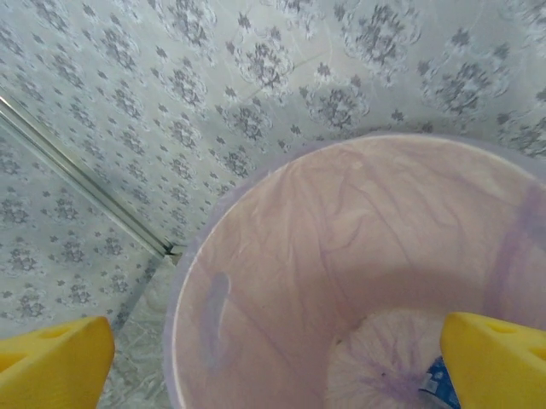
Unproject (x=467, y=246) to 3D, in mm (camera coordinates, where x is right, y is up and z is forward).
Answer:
(179, -39, 306)

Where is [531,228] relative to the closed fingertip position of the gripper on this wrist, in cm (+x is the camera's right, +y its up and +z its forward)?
(16.7, 2.0, 12.2)

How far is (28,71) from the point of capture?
0.480 m

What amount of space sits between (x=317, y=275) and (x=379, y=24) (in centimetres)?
26.4

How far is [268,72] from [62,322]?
2.048 feet

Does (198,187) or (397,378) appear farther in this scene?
(198,187)

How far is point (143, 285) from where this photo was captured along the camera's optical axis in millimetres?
782

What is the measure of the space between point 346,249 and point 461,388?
0.987ft

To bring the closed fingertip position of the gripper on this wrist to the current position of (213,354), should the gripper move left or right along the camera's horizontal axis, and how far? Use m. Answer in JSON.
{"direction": "left", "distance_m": 0.049}

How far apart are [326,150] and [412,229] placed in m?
0.125

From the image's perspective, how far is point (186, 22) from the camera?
33.0 cm

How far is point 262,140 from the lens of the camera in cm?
42.5

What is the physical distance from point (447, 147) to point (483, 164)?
2.8 cm

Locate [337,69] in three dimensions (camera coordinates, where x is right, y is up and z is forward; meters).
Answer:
(0.060, 0.129, 0.315)

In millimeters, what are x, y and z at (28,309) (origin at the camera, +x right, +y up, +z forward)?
(-442, -189, 594)

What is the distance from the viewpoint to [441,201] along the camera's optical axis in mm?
290

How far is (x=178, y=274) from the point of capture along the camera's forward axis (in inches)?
10.79

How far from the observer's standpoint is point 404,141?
27.2 cm

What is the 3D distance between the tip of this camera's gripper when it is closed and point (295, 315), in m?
0.310

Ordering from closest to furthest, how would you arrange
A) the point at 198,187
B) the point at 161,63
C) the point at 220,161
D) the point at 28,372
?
1. the point at 28,372
2. the point at 161,63
3. the point at 220,161
4. the point at 198,187

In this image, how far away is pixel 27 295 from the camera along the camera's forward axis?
0.593m

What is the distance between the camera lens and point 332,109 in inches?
13.88

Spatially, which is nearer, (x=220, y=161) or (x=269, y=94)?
(x=269, y=94)

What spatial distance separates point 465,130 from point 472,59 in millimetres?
73

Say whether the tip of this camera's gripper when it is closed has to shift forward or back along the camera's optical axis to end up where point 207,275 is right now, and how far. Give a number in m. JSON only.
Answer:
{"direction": "forward", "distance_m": 0.190}

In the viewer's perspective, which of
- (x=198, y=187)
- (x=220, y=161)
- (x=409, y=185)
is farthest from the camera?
(x=198, y=187)

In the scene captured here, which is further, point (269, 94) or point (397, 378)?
point (397, 378)
